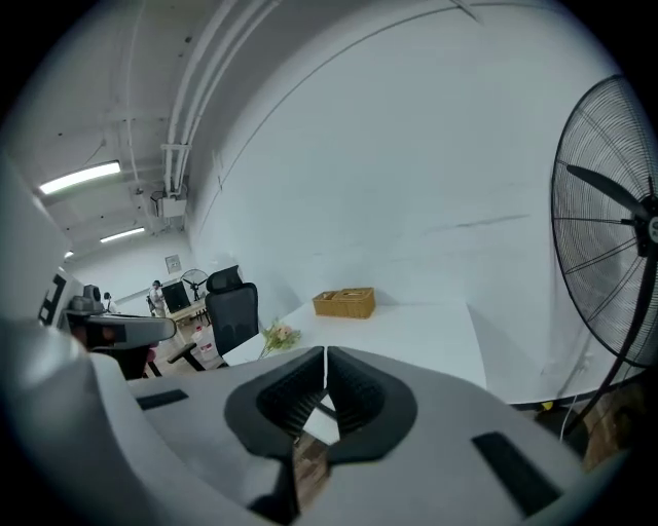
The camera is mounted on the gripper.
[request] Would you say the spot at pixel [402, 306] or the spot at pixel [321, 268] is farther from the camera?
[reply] It's the spot at pixel [321, 268].
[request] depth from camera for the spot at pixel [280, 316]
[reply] It's about 136.6 cm away.
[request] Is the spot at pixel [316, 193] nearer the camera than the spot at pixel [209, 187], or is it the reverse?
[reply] The nearer one is the spot at pixel [316, 193].
